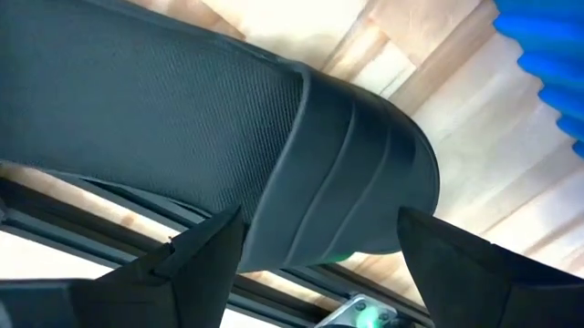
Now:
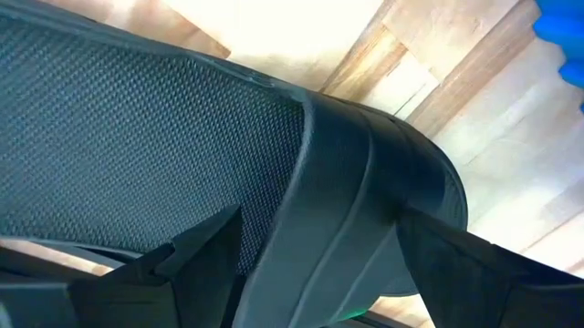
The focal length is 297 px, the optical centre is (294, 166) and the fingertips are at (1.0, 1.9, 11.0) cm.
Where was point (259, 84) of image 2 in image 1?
[268, 60]
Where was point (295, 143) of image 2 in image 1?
[293, 107]
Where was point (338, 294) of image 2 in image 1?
[328, 234]
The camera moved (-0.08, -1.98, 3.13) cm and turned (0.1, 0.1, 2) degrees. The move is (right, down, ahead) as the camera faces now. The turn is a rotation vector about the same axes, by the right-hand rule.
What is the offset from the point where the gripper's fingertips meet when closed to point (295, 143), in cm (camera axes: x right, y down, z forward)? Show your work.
In image 1: (293, 107)
Lens distortion: small
With the camera's turn undone = (293, 107) rotated by (-0.1, -0.1, -2) degrees = (290, 108)
Disparity in y = 108 - 143 = -35 px
Pixels from centre = 108 - 166 = -58 px
Depth = (focal length · move down - pixels from centre · move ahead) / disparity = (297 · (-1.98) - (-58) · 3.13) / (-35) = (-588.06 - (-181.54)) / (-35) = -406.52 / (-35) = 11.6 cm
Right of the camera = (x - centre x) · depth / focal length = (295 - 294) · 11.6 / 297 = 0.0 cm
Down from the camera = (y - centre y) · depth / focal length = (143 - 166) · 11.6 / 297 = -0.9 cm
Offset = (right, down, depth) - fingertips = (0.0, -0.9, 11.6) - (1.0, 1.9, 11.0) = (-1.0, -2.8, 0.6) cm
Would the fingertips close on that exact spot? no
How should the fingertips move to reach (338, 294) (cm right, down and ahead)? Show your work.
In image 1: (328, 234)
Lens distortion: small
With the camera's turn undone = (328, 234) rotated by (-0.1, -0.1, -2) degrees = (330, 233)
Disparity in y = 233 - 294 = -61 px
Pixels from centre = 233 - 166 = 67 px
Depth = (focal length · move down - pixels from centre · move ahead) / disparity = (297 · (-1.98) - 67 · 3.13) / (-61) = (-588.06 - 209.71) / (-61) = -797.77 / (-61) = 13.1 cm
Right of the camera = (x - centre x) · depth / focal length = (338 - 294) · 13.1 / 297 = 1.9 cm
Down from the camera = (y - centre y) · depth / focal length = (294 - 166) · 13.1 / 297 = 5.6 cm
Offset = (right, down, depth) - fingertips = (1.9, 5.6, 13.1) - (1.0, 1.9, 11.0) = (0.9, 3.7, 2.1) cm
Would the fingertips close on that exact spot? no
